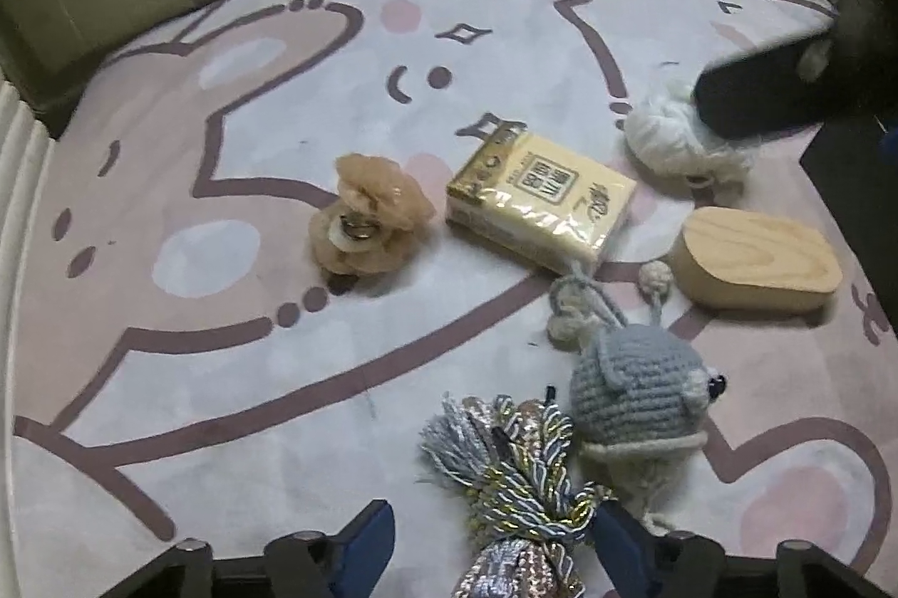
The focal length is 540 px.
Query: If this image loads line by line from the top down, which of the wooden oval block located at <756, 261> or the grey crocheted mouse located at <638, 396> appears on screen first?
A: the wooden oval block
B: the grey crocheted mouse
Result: A: the wooden oval block
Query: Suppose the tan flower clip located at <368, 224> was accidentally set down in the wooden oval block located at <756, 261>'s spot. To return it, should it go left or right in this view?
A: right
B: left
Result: B: left
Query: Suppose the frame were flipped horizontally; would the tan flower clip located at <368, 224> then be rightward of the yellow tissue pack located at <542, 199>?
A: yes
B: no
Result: A: yes
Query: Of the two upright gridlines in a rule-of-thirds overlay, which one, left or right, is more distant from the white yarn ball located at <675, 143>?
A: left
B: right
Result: A: left
